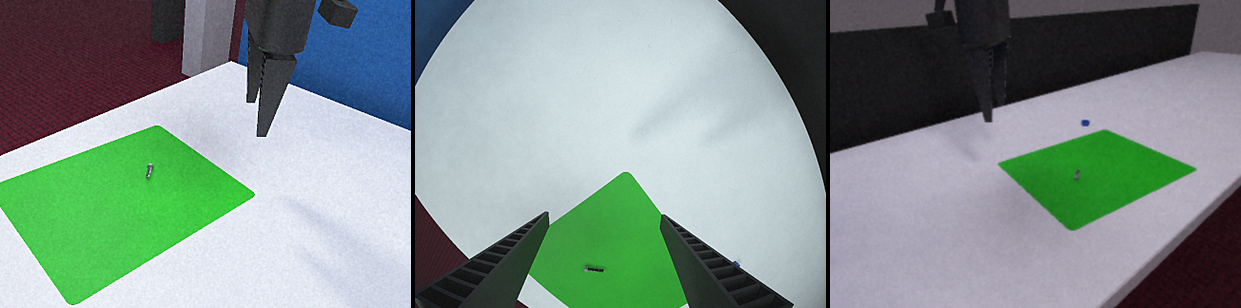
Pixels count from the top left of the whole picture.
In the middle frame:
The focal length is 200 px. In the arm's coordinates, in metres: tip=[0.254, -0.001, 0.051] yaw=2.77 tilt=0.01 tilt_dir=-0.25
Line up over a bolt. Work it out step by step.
Bolt: pixel (592, 269)
Spot straight below the gripper: (606, 181)
Offset right in the picture ~ -0.018 m
Offset up in the picture ~ -0.142 m
Picture right, in the arm's axes = (cos(yaw), sin(yaw)) = (cos(2.77), sin(2.77)) = (-0.932, 0.363)
Picture up, in the arm's axes = (-sin(yaw), cos(yaw)) = (-0.363, -0.932)
Move = offset right * picture right + offset up * picture up = -0.018 * (-0.932, 0.363) + (-0.142) * (-0.363, -0.932) = (0.068, 0.126) m
New position = tip + move = (0.254, -0.001) + (0.068, 0.126) = (0.322, 0.125) m
Length of the move = sqrt(0.068**2 + 0.126**2) = 0.143 m
Lined up before the move (within 0.02 m)? 0.143 >= 0.02, so no
